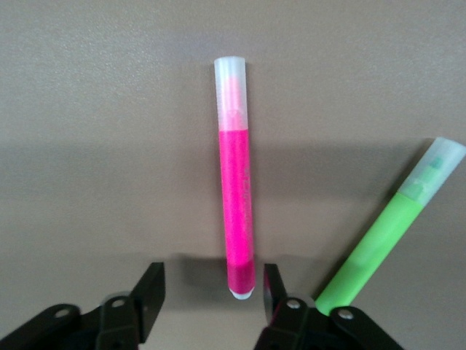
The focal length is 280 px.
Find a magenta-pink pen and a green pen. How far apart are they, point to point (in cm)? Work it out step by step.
Magenta-pink pen: pixel (237, 197), depth: about 14.8 cm
Green pen: pixel (385, 237), depth: about 15.3 cm
Gap across the image: about 8.4 cm
Depth gap = 15.3 - 14.8 = 0.5 cm
Total distance = sqrt(gap across the image^2 + depth gap^2) = sqrt(8.4^2 + 0.5^2) = 8.4 cm
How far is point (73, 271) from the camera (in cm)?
17.3
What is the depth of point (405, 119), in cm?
14.9
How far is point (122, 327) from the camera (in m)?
0.096
